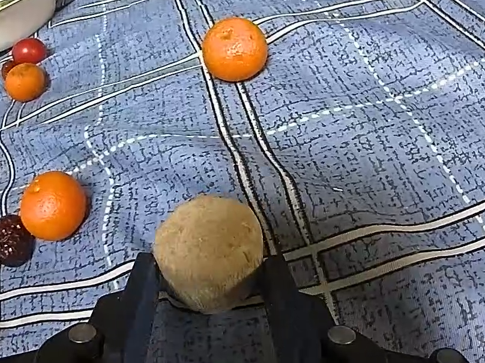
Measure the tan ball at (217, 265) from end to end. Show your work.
Physical span ≈ 3.8 cm
Opposite edges: (190, 199), (235, 307)
Span in pixels = √((235 − 190)² + (307 − 199)²) = 117 px
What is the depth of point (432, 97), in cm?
15.3
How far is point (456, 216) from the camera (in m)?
0.117
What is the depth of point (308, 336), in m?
0.077
